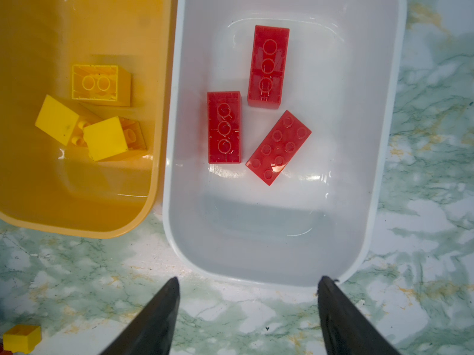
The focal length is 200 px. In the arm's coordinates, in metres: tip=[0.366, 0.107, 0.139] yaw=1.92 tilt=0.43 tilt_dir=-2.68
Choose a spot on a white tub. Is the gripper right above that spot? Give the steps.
White tub: pixel (256, 248)
Going straight down, the gripper lands at: (250, 219)
Gap right in the picture ≈ 0.007 m
Gap up in the picture ≈ -0.026 m
Picture right, in the arm's axes = (cos(yaw), sin(yaw)) = (cos(1.92), sin(1.92)) = (-0.342, 0.940)
Picture up, in the arm's axes = (-sin(yaw), cos(yaw)) = (-0.940, -0.342)
Move = gap right × picture right + gap up × picture up = 0.007 × (-0.342, 0.940) + (-0.026) × (-0.940, -0.342) = (0.022, 0.015) m
Goal = tip + move = (0.366, 0.107) + (0.022, 0.015) = (0.388, 0.122) m
Distance to move = √(0.022² + 0.015²) = 0.027 m
Lined up (within 0.02 m)? 0.027 ≥ 0.02, so no
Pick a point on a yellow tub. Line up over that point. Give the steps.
Yellow tub: pixel (22, 186)
Going straight down, the gripper lands at: (250, 219)
Gap right in the picture ≈ -0.219 m
Gap up in the picture ≈ 0.037 m
Picture right, in the arm's axes = (cos(yaw), sin(yaw)) = (cos(1.92), sin(1.92)) = (-0.342, 0.940)
Picture up, in the arm's axes = (-sin(yaw), cos(yaw)) = (-0.940, -0.342)
Move = gap right × picture right + gap up × picture up = -0.219 × (-0.342, 0.940) + 0.037 × (-0.940, -0.342) = (0.040, -0.219) m
Goal = tip + move = (0.366, 0.107) + (0.040, -0.219) = (0.406, -0.112) m
Distance to move = √(0.040² + (-0.219)²) = 0.223 m
Already lined up (within 0.02 m)? 0.223 ≥ 0.02, so no
